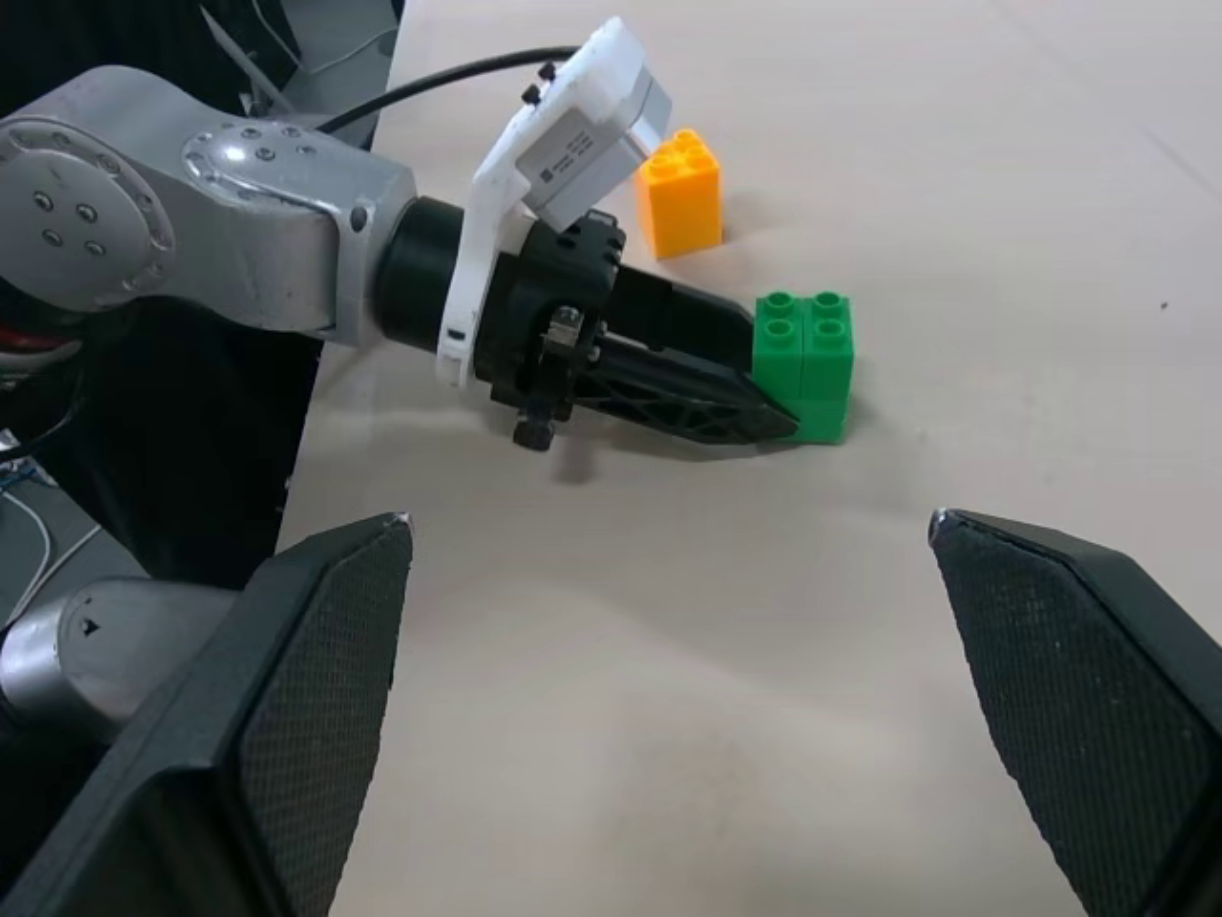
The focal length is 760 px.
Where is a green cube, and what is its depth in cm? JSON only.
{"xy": [804, 360], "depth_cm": 22.4}
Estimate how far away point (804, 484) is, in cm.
23.2
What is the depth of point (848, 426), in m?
0.244
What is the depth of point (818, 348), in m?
0.224
